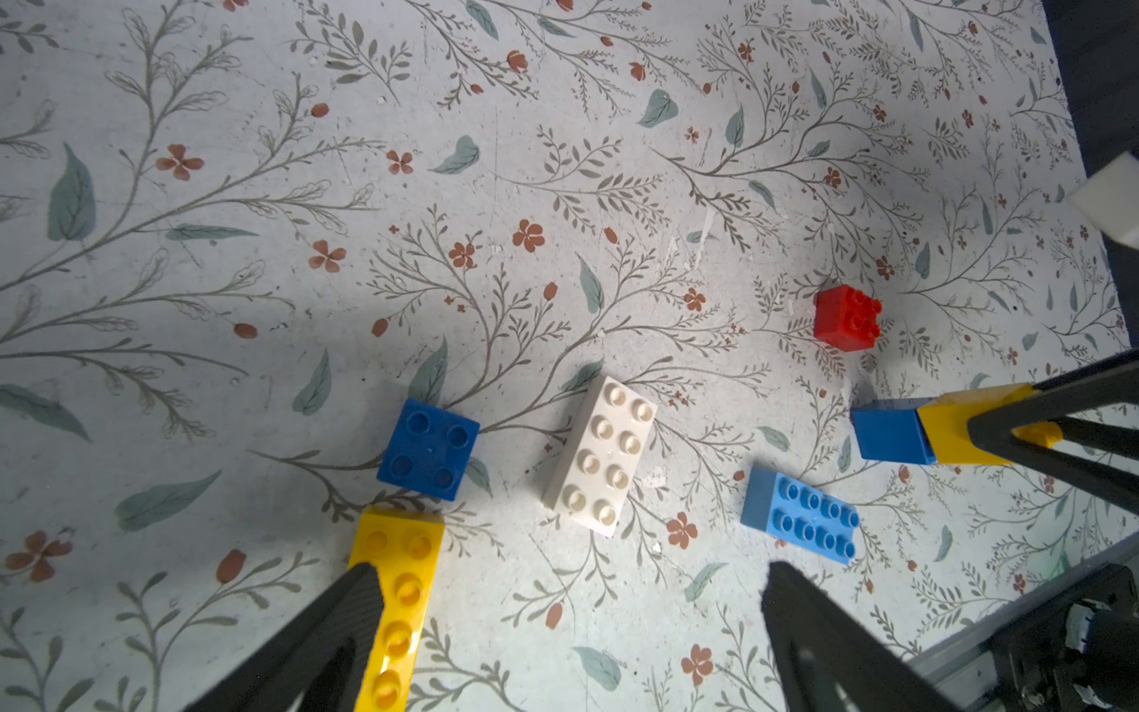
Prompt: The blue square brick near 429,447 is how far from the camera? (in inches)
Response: about 6.4 inches

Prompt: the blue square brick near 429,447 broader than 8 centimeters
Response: no

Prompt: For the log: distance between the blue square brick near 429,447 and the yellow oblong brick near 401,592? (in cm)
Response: about 5.0 centimeters

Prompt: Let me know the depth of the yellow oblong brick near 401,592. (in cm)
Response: about 14.9 centimeters

